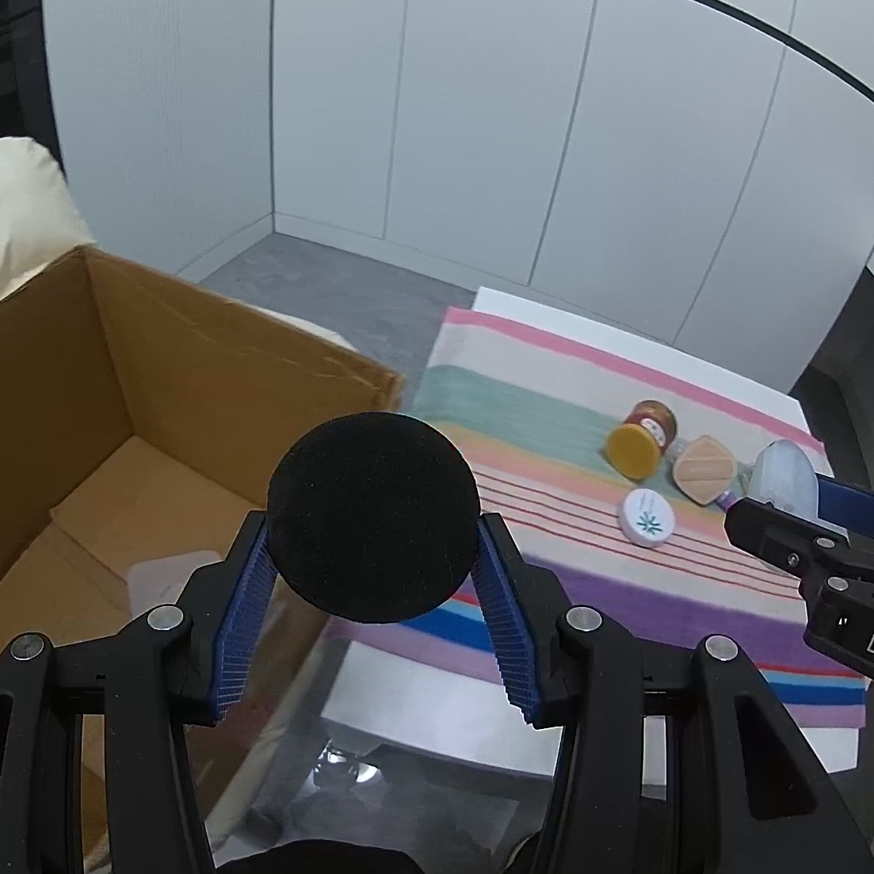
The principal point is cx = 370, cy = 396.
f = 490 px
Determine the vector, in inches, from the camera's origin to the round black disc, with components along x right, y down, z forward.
(0.0, 0.9, 4.3)

